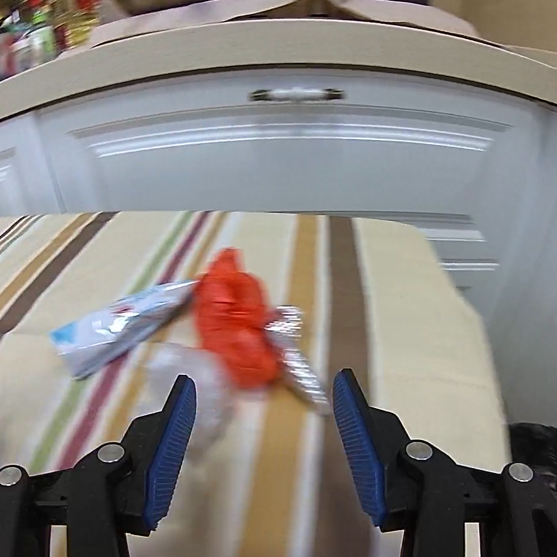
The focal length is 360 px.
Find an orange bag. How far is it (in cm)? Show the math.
Location: (230, 312)
Edge pixels: (215, 258), (252, 387)
Apparent span = √((252 − 215)² + (387 − 258)²) = 134 px
True span ≈ 7.6 cm
Distance from the camera = focal length × true span / apparent span = 360 × 7.6 / 134 = 20.4 cm
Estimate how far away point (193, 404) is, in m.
0.114
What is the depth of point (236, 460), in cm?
16.9
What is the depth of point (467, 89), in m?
0.384
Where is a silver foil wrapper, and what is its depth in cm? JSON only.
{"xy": [282, 333], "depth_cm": 19.9}
